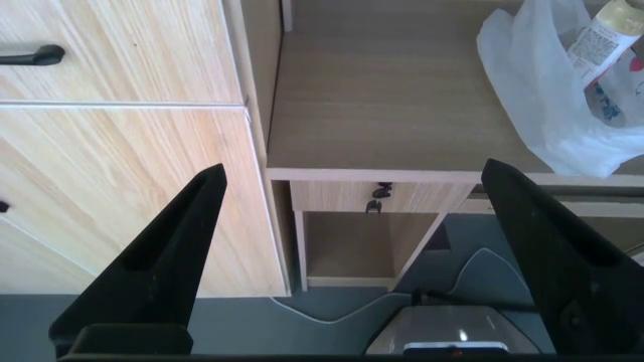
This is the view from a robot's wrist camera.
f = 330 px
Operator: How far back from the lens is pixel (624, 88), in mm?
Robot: Somewhere near 530 millimeters.
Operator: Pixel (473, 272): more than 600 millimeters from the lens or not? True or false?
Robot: True
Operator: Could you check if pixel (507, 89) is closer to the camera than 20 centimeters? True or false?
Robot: False
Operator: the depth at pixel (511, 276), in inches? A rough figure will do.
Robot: Pixel (511, 276) sits about 45 inches away.
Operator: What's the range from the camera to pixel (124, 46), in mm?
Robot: 310 millimeters, roughly.
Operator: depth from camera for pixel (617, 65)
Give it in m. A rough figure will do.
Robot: It's about 0.55 meters away.
